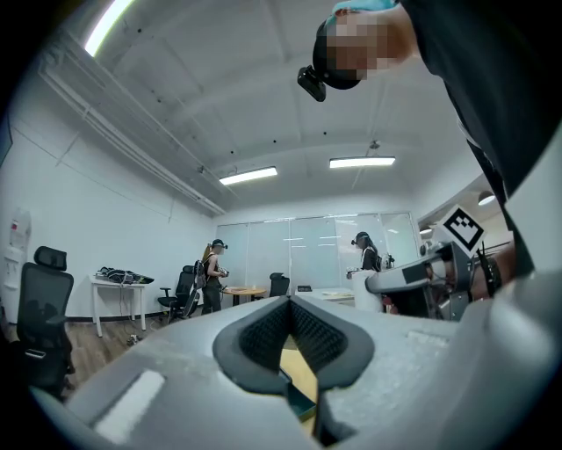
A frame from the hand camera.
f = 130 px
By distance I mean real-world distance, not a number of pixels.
[INFO] spatial distance the spot at pixel (162, 232) to the spot at pixel (243, 195): 2.2 m.
[INFO] camera depth of the spot at pixel (326, 167): 2.9 m.
[INFO] the spot at pixel (263, 254) distance from viewpoint: 3.0 m.
[INFO] the spot at pixel (310, 176) or the spot at pixel (341, 271) in front: The spot at pixel (341, 271).
[INFO] direct distance the spot at pixel (341, 271)–the spot at pixel (263, 254): 1.7 m.
[INFO] distance camera to the spot at pixel (162, 232): 2.1 m.
[INFO] distance from camera to the spot at pixel (243, 195): 3.6 m.
[INFO] the spot at pixel (326, 167) to the spot at pixel (362, 190) dist: 1.0 m.
